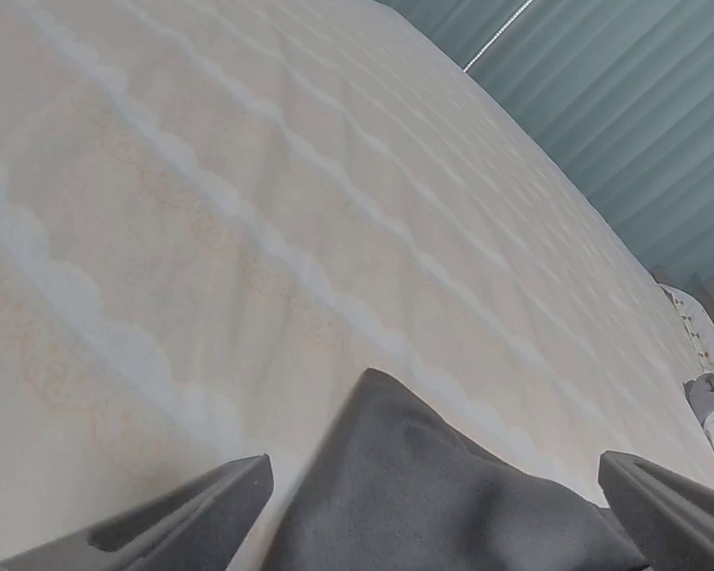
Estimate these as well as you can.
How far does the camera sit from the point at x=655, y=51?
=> about 92.3 centimetres
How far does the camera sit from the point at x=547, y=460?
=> about 17.0 centimetres
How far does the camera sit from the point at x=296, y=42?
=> about 31.6 centimetres
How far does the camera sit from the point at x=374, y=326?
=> about 16.3 centimetres
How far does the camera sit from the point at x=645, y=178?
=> about 120.1 centimetres
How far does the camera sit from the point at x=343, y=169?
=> about 22.5 centimetres
